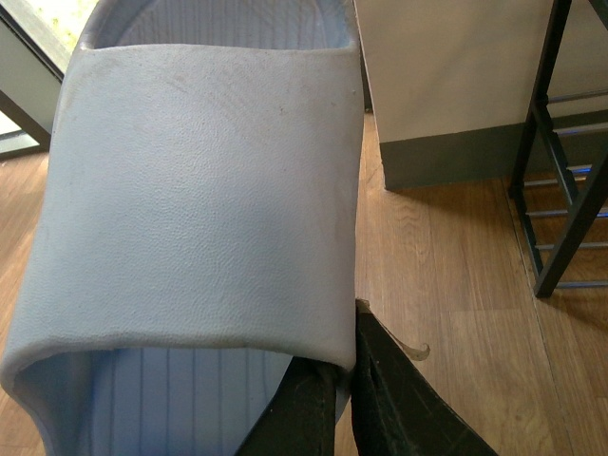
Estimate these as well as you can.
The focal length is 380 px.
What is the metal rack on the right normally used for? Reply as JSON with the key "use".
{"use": "storing or holding items"}
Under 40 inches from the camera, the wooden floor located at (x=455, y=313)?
Yes
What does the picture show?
A large pale blue-white object with a ribbed surface fills much of the view in front of a black gripper, with a wooden floor, a light wall and a dark metal rack behind it.
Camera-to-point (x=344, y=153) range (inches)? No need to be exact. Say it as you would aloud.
Four inches
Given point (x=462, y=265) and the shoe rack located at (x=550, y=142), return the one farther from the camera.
Point (x=462, y=265)
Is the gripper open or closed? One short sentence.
The gripper looks closed or nearly closed.
